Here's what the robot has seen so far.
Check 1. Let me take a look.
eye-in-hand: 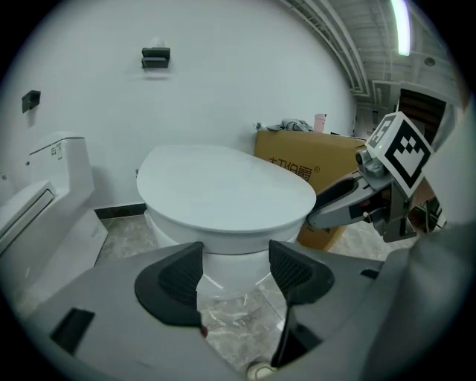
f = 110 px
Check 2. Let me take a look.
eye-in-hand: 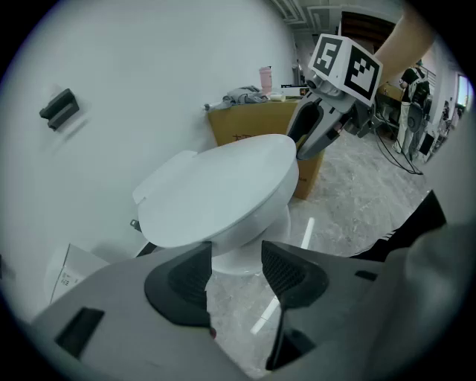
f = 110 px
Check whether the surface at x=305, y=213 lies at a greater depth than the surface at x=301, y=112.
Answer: Yes
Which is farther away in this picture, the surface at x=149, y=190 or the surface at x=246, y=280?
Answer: The surface at x=246, y=280
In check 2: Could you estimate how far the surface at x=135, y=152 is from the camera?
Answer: 50.0 cm
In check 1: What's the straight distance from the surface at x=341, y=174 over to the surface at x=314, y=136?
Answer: 23.3 cm
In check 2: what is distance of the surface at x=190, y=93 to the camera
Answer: 60.8 cm
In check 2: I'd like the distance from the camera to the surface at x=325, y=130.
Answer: 12.0 cm
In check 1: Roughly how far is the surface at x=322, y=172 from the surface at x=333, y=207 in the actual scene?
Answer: 49.7 cm
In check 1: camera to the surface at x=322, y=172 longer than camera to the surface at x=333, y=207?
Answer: Yes
